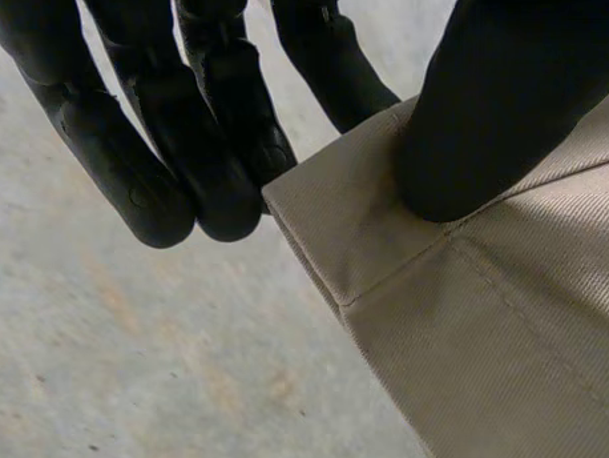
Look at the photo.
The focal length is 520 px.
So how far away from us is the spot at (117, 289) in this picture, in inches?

About 19.9 in

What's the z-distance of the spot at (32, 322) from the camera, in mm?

About 490 mm

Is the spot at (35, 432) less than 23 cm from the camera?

No

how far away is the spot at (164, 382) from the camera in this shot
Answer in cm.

About 49.9 cm

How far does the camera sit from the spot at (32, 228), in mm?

About 500 mm

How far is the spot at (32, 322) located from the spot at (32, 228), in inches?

About 3.6 in

